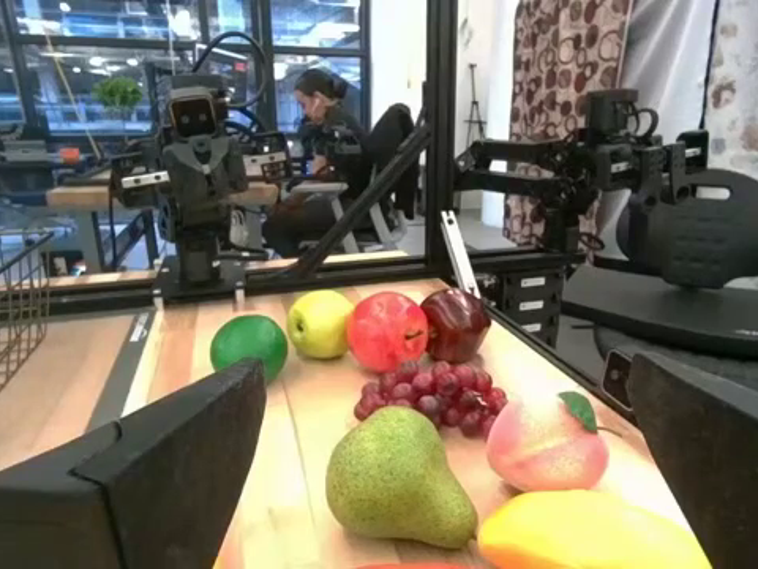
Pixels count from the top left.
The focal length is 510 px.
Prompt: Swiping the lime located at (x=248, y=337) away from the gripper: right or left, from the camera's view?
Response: left

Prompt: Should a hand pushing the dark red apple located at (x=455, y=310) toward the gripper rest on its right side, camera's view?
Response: yes

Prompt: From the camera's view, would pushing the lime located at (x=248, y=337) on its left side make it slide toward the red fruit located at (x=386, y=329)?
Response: yes

